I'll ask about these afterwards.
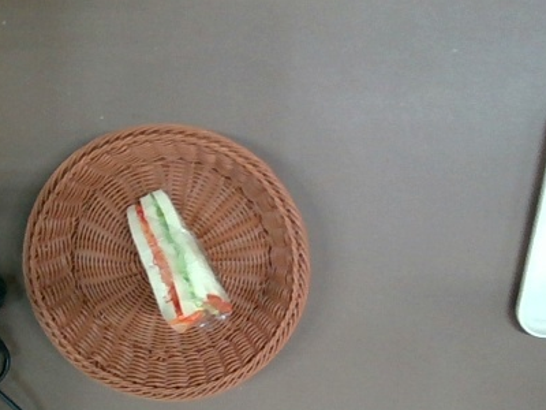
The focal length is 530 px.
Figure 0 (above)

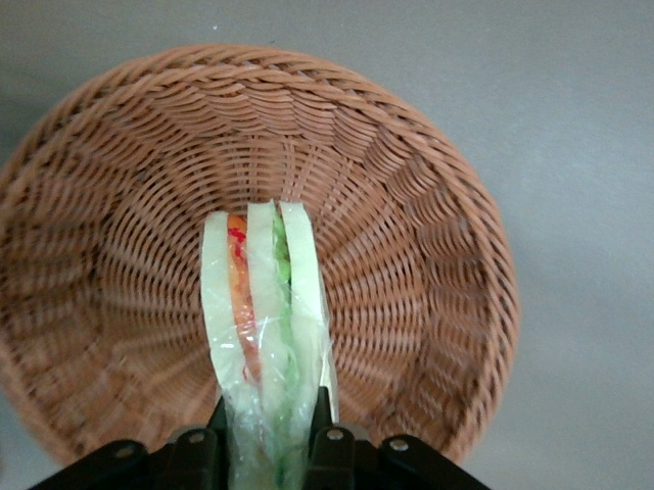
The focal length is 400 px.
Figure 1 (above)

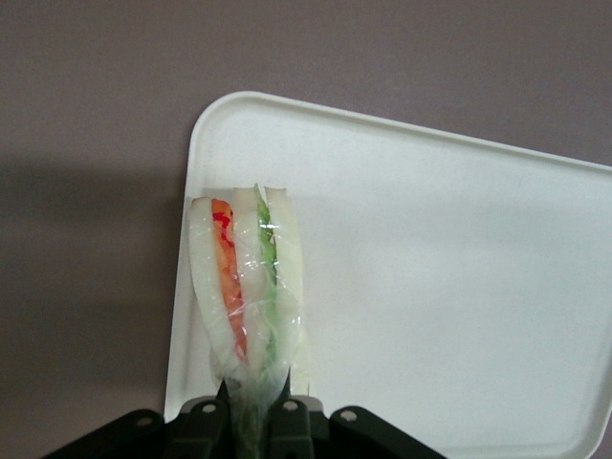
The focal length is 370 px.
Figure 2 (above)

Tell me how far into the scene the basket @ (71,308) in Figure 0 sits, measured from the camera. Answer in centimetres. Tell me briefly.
Close to 55.6 cm.

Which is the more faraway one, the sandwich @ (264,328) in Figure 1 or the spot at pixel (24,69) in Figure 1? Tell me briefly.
Looks like the spot at pixel (24,69) in Figure 1.

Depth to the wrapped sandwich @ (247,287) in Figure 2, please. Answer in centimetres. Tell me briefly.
14.4 cm, roughly.

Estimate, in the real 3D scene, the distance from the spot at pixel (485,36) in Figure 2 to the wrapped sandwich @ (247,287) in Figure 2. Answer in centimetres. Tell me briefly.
Roughly 23.3 cm in a straight line.

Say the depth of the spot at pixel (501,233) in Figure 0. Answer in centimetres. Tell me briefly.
Roughly 60.4 cm from the viewpoint.

